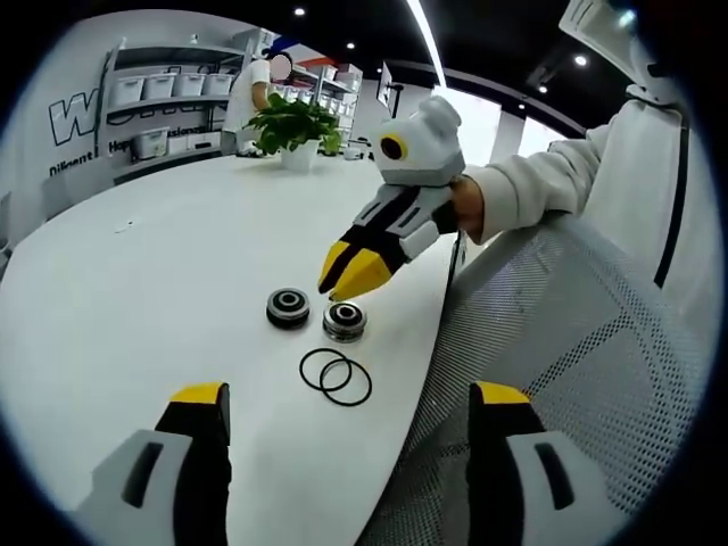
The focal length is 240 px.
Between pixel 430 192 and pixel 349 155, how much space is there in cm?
126.4

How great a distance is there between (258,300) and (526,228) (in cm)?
34.8

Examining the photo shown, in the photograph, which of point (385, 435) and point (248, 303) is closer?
point (385, 435)

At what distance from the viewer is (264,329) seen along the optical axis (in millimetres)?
214

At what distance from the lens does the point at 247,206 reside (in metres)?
0.460

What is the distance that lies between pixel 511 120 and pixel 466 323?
19.095 feet

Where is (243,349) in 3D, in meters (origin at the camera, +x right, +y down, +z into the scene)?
(-0.101, 0.064, 0.189)

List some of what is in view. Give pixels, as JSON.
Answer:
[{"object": "rings", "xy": [334, 374]}, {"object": "mesh chair seat", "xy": [546, 340]}]

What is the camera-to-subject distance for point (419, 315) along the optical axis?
0.894ft

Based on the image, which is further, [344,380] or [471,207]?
[471,207]

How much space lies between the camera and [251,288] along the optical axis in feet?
0.845

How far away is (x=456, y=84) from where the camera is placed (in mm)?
3686

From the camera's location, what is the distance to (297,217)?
443mm

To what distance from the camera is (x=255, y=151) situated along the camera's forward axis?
102.2 centimetres

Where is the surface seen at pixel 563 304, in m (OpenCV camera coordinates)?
(0.177, 0.023, 0.151)

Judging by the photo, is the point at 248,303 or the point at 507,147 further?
the point at 507,147

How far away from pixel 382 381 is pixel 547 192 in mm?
287

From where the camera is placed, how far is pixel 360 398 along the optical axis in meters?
0.175
